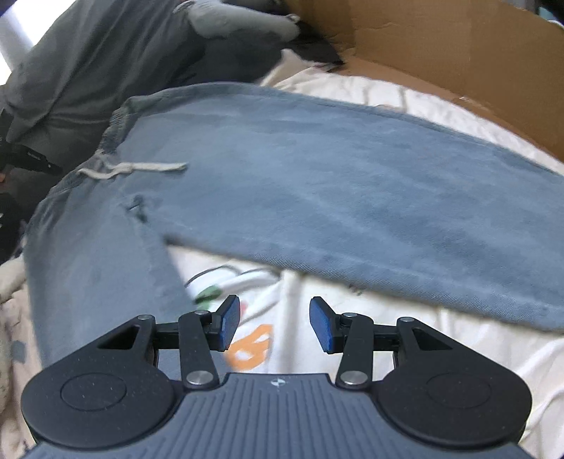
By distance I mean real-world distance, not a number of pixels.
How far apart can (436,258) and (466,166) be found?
0.432ft

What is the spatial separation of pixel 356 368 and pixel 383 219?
185mm

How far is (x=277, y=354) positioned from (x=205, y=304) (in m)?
0.081

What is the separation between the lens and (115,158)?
0.441 meters

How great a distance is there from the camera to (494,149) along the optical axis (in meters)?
0.238

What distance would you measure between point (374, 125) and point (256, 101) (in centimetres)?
19.2

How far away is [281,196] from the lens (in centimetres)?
26.5

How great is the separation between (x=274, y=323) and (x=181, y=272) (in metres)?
0.112

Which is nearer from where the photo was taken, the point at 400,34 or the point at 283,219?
the point at 283,219

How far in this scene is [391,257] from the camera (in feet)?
0.665

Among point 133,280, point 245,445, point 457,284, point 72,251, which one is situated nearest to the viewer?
point 245,445

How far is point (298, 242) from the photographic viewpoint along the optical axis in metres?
0.232

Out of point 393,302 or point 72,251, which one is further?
point 72,251

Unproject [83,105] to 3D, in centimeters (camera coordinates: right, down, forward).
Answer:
(-46.9, -31.5, 43.1)

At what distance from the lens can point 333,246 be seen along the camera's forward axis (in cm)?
22.0

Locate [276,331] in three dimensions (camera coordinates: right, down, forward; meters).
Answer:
(-0.003, 0.073, 0.195)

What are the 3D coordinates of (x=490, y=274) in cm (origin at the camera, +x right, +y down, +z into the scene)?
(17.9, 3.2, 16.9)

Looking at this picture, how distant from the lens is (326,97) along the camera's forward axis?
13.51 inches

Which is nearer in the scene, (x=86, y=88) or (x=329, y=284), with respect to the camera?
(x=329, y=284)

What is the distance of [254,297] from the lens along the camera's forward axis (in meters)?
0.218

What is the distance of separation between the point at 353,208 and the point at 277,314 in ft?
0.383

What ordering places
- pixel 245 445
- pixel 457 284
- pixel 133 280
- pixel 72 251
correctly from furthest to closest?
pixel 72 251 > pixel 133 280 > pixel 457 284 > pixel 245 445

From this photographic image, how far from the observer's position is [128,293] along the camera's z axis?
0.769 feet
